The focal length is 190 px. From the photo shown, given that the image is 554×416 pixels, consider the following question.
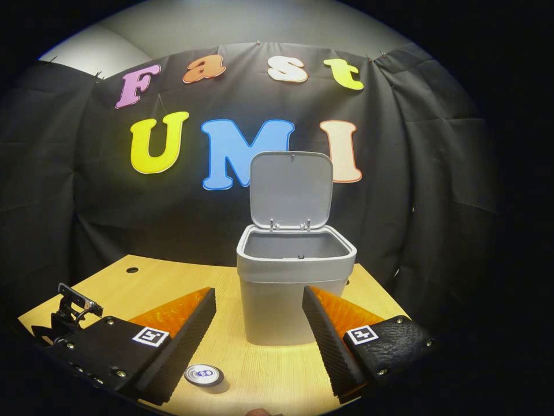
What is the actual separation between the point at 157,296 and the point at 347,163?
0.850 m

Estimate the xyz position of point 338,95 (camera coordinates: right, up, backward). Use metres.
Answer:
(0.285, 0.555, -0.634)

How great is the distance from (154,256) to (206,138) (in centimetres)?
60.3

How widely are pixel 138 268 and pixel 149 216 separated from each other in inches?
9.81

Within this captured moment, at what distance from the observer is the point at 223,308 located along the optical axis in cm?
42.6

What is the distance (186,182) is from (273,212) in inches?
15.40

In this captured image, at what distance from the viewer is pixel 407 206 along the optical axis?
2.367 ft

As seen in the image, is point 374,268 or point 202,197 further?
point 374,268

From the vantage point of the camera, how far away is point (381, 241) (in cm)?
73.6

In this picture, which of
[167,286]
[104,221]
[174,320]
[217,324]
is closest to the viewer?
[174,320]

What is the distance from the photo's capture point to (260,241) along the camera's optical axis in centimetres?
44.6

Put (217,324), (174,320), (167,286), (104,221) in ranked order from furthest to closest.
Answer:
(104,221) > (167,286) > (217,324) > (174,320)

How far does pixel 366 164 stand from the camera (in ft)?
2.239

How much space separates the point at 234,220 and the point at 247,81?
26.14 inches

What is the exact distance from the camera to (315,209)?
1.473 feet

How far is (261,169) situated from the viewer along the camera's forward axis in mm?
407

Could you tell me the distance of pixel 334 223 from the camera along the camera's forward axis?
27.69 inches

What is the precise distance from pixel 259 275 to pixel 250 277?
1.4cm

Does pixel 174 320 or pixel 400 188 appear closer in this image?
pixel 174 320

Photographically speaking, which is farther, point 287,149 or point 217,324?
point 287,149

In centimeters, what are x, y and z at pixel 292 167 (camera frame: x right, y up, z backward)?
(3.7, 10.3, -41.2)

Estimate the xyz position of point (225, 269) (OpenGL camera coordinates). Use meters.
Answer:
(-0.196, -0.274, -0.667)

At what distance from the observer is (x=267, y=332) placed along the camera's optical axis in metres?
0.290
